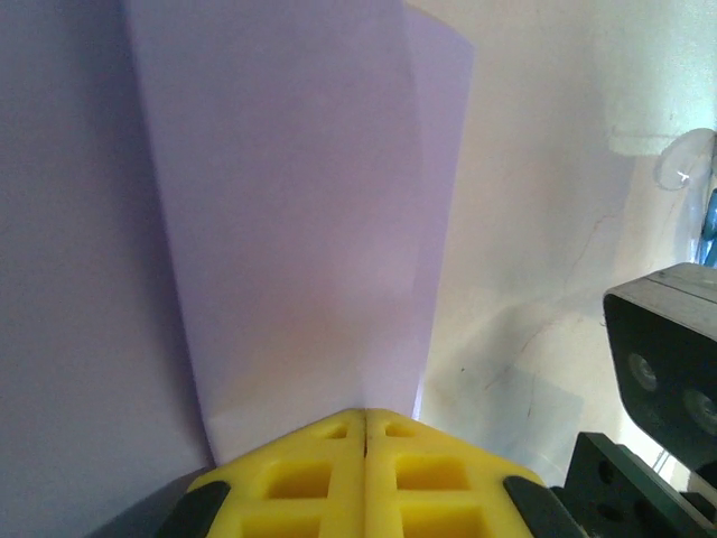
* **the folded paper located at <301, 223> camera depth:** 0.07 m
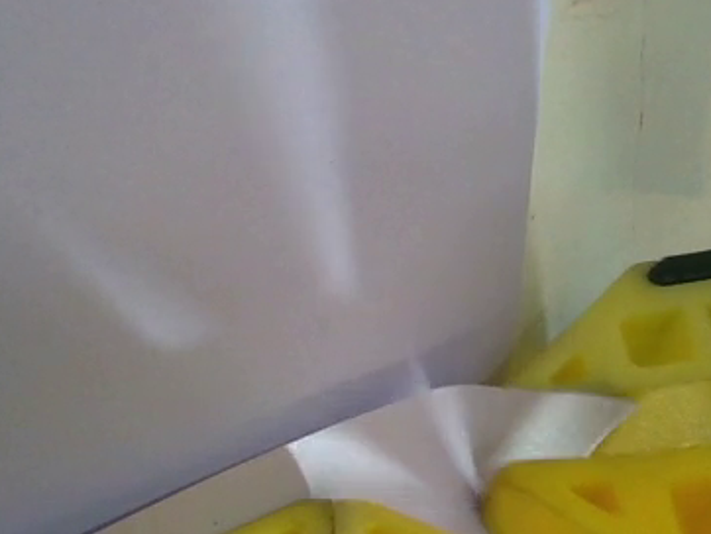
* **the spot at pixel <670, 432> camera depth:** 0.12 m
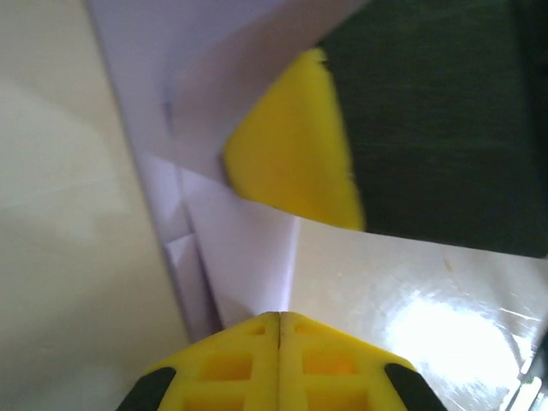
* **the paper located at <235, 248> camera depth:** 0.10 m
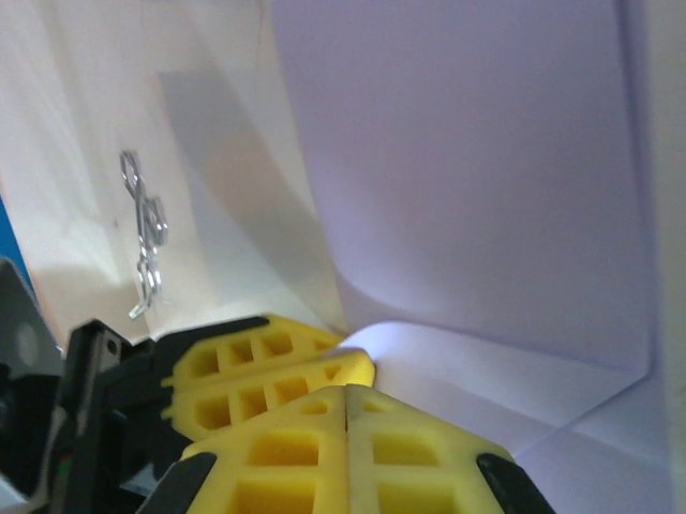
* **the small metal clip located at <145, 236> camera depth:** 0.43 m
